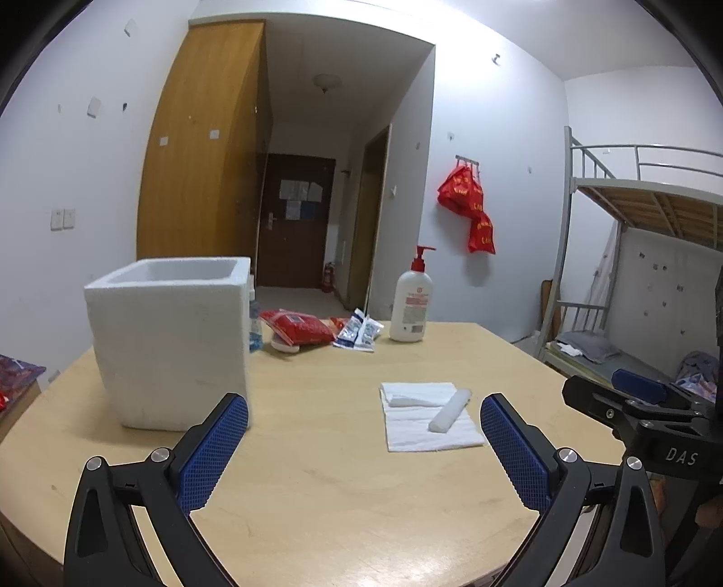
1. ok so the spot at pixel (179, 254) and the spot at pixel (456, 503), which one is further away from the camera in this shot
A) the spot at pixel (179, 254)
B) the spot at pixel (456, 503)
A) the spot at pixel (179, 254)
2. Using depth, how far is the spot at pixel (267, 305) from the spot at pixel (543, 416)?
A) 7027 mm
B) 10453 mm
C) 3175 mm
D) 4724 mm
C) 3175 mm
3. Which has the larger distance to the camera, the spot at pixel (267, 305) or the spot at pixel (543, 416)?
A) the spot at pixel (267, 305)
B) the spot at pixel (543, 416)
A) the spot at pixel (267, 305)
4. Measure the spot at pixel (175, 286) to the spot at pixel (179, 254), straight line.
A) 1620 mm
B) 3015 mm
A) 1620 mm
5. How far is the spot at pixel (456, 503) away from the spot at pixel (357, 476)?
A) 57 mm
B) 96 mm
B) 96 mm
